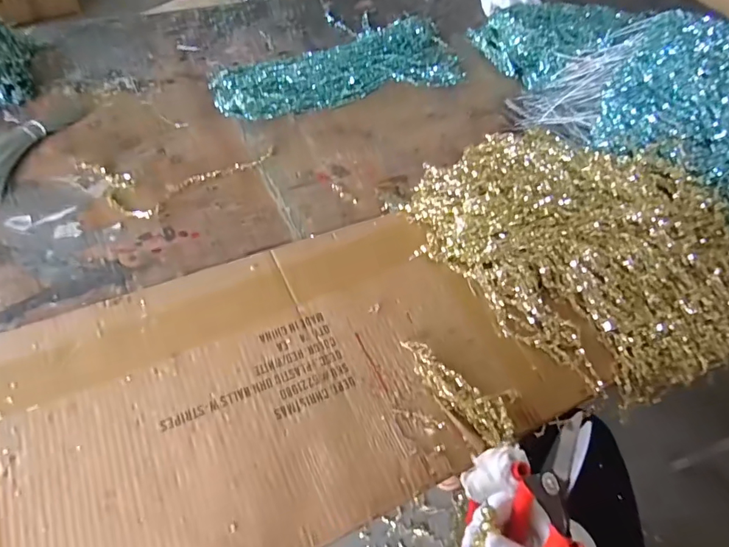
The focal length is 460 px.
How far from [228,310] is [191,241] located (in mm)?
112

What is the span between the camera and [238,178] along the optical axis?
0.598 metres

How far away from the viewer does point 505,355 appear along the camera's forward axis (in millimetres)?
472

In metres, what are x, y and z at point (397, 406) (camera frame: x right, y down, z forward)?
(0.032, 0.125, 0.433)

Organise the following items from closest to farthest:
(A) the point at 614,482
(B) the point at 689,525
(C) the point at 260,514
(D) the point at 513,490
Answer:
(D) the point at 513,490 → (C) the point at 260,514 → (A) the point at 614,482 → (B) the point at 689,525

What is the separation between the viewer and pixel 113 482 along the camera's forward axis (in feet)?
1.240

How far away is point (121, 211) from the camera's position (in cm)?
54.8

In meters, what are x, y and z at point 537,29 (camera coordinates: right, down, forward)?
(0.298, -0.420, 0.786)

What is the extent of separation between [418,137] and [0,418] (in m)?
0.577

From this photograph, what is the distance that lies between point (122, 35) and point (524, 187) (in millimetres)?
704

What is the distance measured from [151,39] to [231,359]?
61.6 centimetres

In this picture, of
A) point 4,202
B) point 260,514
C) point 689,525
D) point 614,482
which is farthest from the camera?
point 689,525

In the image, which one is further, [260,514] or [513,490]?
[260,514]

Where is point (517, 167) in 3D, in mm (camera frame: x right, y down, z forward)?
(183, -126, 544)

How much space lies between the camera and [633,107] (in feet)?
1.765

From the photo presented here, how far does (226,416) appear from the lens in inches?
16.32

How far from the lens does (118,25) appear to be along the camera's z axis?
792 mm

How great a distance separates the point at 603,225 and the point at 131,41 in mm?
771

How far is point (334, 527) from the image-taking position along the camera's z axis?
0.371 m

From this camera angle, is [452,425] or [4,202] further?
[4,202]

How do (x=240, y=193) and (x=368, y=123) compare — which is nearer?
(x=240, y=193)

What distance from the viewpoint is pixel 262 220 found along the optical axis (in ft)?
1.839

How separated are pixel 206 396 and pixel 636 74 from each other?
605 millimetres
